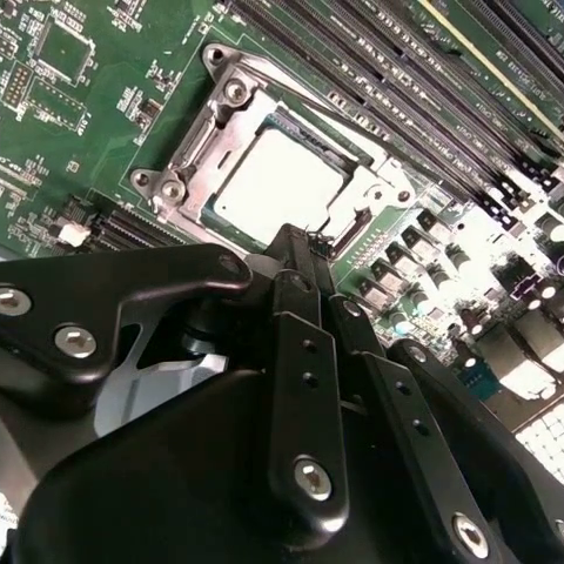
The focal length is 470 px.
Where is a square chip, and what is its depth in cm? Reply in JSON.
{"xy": [65, 52], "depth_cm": 16.4}
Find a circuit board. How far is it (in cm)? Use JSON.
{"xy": [488, 112], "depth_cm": 17.7}
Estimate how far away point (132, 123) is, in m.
0.179
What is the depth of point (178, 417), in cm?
7.3
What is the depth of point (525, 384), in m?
0.219
